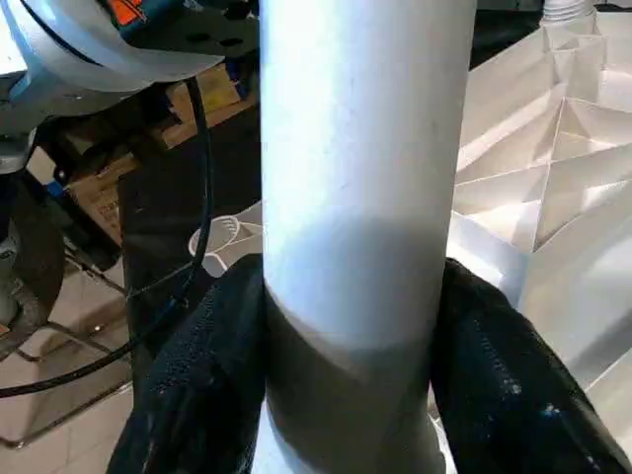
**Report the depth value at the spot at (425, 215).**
2.9 inches

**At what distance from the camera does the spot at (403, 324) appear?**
3.0 inches

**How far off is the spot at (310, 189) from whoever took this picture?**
2.7 inches

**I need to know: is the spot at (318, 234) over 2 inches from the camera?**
Yes

